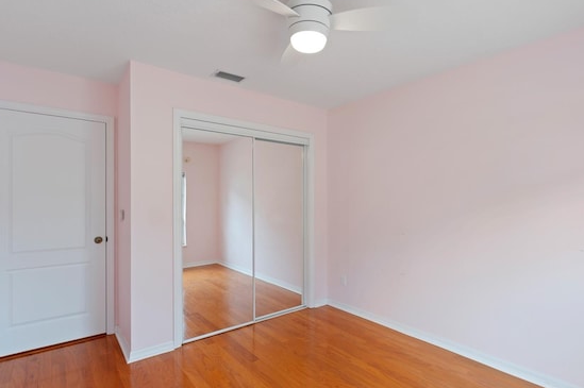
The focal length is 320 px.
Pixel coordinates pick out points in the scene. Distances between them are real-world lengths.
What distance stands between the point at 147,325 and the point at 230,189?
155 cm

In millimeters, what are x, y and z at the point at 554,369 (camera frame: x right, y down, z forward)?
(1884, 1258, 2139)

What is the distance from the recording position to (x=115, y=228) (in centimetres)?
328

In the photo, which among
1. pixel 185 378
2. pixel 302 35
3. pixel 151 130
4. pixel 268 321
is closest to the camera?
pixel 302 35

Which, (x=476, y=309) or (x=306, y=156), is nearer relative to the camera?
(x=476, y=309)

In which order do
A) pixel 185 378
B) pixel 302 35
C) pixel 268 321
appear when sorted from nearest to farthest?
pixel 302 35
pixel 185 378
pixel 268 321

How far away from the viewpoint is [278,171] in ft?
12.5

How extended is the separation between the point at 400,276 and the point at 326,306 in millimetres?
1198

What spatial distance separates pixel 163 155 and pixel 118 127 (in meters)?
0.76

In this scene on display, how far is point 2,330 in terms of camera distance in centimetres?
278

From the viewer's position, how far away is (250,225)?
3590 millimetres

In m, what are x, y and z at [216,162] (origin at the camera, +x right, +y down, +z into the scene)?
(-0.80, -0.34, 3.45)

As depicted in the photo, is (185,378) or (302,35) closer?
(302,35)

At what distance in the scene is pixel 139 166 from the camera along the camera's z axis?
2.78 m

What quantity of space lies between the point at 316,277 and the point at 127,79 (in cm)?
293

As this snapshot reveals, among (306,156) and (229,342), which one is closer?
(229,342)

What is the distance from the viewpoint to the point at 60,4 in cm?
200

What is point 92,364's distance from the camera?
104 inches

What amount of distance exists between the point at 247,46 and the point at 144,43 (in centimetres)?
75

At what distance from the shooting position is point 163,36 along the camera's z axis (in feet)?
7.71

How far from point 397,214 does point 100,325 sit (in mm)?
3182

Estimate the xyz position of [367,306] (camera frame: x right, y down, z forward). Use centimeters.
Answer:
(87, 129, 355)

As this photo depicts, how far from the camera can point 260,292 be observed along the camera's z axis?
383cm
